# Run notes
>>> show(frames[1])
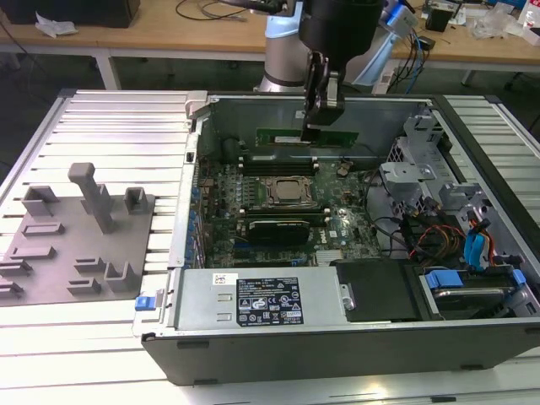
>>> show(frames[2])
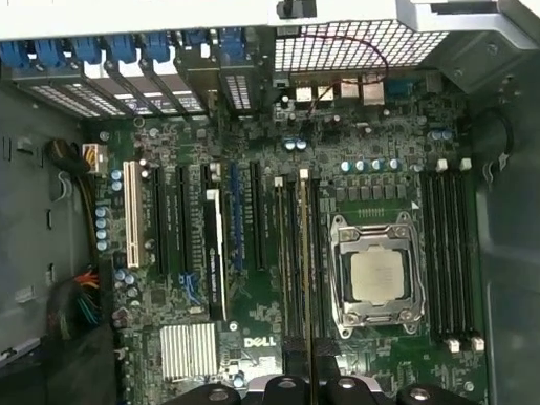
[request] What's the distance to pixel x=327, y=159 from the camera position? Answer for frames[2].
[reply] 35.1 cm or so.
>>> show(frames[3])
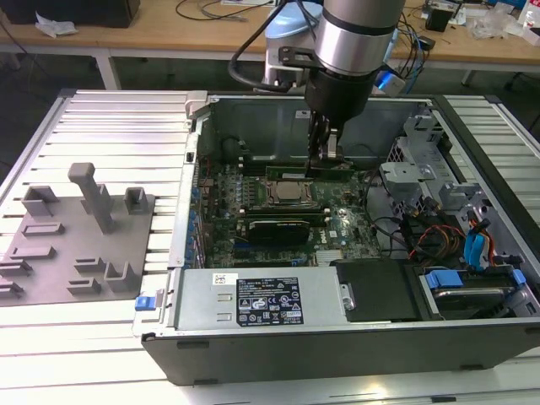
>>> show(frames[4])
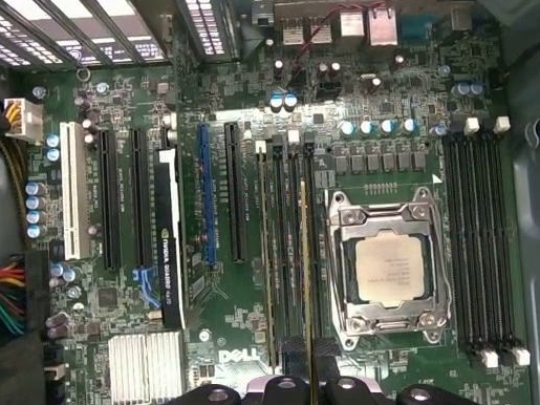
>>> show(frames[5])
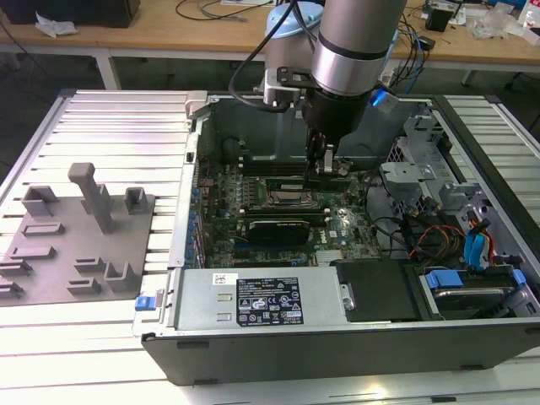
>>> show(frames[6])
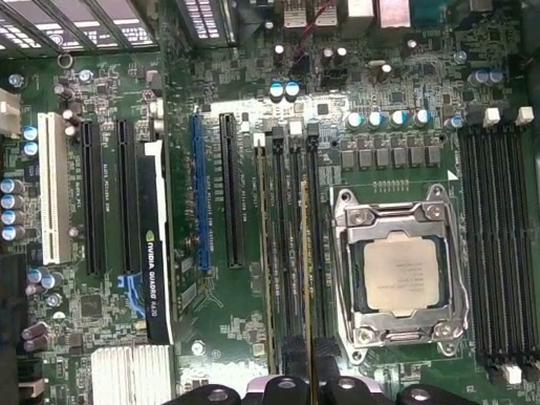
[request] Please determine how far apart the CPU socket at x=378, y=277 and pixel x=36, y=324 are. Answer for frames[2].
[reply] My estimate is 25.2 cm.
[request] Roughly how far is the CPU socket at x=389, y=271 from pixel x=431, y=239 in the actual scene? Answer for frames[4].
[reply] Roughly 3.5 cm in a straight line.
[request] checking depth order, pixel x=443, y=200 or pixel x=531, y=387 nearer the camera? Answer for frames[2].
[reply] Pixel x=531, y=387.
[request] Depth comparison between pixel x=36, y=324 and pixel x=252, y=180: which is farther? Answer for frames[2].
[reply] pixel x=252, y=180
